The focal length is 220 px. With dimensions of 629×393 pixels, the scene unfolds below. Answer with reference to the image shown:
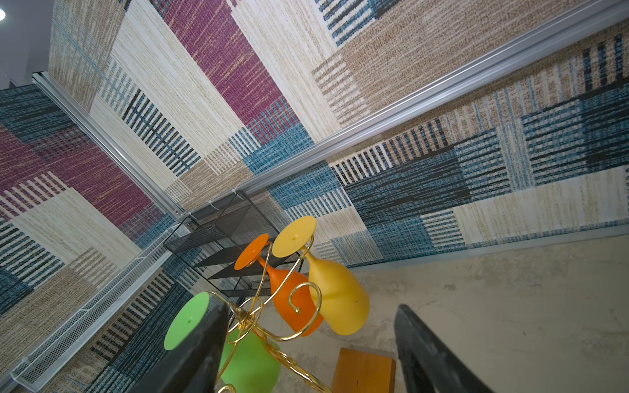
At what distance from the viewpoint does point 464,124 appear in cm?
41.1

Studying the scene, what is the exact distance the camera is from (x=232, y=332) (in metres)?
0.289

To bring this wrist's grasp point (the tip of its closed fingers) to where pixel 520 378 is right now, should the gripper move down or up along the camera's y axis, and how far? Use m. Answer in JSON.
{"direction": "down", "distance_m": 0.208}

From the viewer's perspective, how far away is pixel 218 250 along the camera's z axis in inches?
35.82

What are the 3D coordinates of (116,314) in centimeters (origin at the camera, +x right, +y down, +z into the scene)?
(-57.0, 33.0, 64.7)

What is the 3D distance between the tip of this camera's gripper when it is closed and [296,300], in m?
0.317

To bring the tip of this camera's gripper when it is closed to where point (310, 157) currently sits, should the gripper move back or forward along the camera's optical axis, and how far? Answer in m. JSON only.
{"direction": "forward", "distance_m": 0.376}

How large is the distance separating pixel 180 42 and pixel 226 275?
2.048 feet

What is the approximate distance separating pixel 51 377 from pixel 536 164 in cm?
108.0

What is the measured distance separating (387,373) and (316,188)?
1.311ft

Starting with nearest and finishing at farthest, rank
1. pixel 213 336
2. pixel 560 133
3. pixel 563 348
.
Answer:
pixel 213 336 → pixel 563 348 → pixel 560 133

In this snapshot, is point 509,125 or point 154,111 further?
point 154,111

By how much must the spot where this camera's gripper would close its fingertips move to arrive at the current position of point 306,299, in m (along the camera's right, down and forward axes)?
(-0.008, 0.125, 0.298)

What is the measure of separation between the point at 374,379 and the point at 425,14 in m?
0.591

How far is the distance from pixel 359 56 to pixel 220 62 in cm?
28.9

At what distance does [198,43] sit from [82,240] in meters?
0.622

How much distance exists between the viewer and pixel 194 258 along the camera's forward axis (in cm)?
86.8

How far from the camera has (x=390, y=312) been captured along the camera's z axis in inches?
20.42

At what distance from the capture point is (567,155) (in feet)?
1.264

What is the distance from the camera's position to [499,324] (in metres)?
0.390

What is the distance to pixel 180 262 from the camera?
2.695ft

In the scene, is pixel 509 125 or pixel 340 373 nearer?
pixel 509 125

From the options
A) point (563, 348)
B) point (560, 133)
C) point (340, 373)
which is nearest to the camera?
point (563, 348)

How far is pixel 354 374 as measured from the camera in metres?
0.443

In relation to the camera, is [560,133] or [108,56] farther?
[108,56]

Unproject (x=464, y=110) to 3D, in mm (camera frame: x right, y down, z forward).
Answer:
(275, -140, 397)

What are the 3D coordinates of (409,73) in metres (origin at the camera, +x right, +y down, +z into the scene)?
(0.172, -0.197, 0.387)
